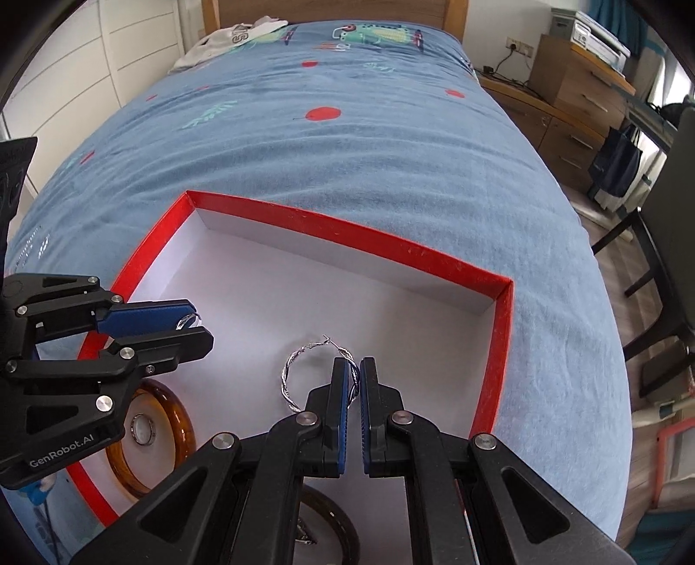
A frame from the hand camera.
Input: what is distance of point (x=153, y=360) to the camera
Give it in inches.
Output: It's roughly 3.4 in from the lens.
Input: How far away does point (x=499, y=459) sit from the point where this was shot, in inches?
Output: I'd say 2.2 in.
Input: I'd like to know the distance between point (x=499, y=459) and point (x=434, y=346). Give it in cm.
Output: approx 7.4 cm
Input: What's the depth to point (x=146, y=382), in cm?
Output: Maybe 11.1 cm.
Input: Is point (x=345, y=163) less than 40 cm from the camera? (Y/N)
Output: Y
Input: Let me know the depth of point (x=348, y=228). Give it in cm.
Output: 12.5 cm, roughly.
